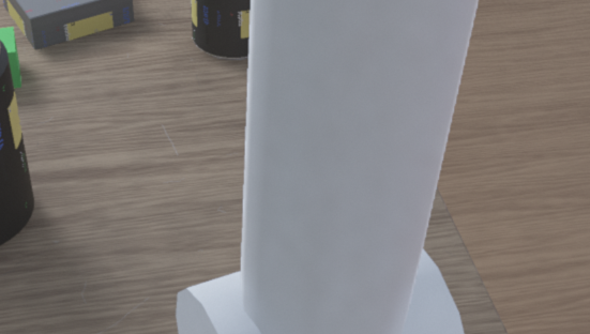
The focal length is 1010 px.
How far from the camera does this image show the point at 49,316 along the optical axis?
0.579 meters

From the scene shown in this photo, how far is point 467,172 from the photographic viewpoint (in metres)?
1.738

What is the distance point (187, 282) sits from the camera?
0.604m

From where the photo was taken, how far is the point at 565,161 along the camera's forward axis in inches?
69.72

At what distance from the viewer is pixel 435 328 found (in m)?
0.400

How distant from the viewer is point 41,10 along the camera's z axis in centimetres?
77.4

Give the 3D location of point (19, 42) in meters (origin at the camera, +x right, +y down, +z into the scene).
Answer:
(-0.218, -0.099, 0.792)

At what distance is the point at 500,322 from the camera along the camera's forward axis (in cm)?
58.9

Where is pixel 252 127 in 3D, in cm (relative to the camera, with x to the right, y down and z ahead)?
(-1.4, -1.3, 32.3)

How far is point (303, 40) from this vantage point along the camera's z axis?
11.02 inches

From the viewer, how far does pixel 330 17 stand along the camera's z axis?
0.270 metres
